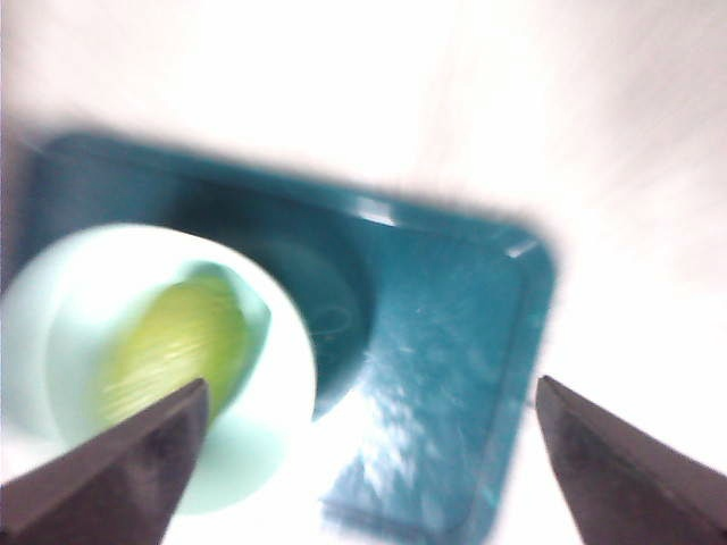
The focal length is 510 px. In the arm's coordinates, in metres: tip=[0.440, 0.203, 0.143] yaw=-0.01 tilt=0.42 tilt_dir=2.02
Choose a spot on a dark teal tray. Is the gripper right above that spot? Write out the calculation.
Dark teal tray: pixel (423, 301)
Where the gripper would land: (420, 337)
Offset right in the image ≈ 0.002 m
Offset up in the image ≈ 0.017 m
Image right, in the arm's axes = (cos(yaw), sin(yaw)) = (cos(-0.01), sin(-0.01)) = (1.000, -0.010)
Image up, in the arm's axes = (-sin(yaw), cos(yaw)) = (0.010, 1.000)
Move = offset right × image right + offset up × image up = 0.002 × (1.000, -0.010) + 0.017 × (0.010, 1.000) = (0.002, 0.017) m
Target = tip + move = (0.440, 0.203) + (0.002, 0.017) = (0.442, 0.220) m
Distance to move = √(0.002² + 0.017²) = 0.017 m
Lined up (within 0.02 m)? 0.017 < 0.02, so yes
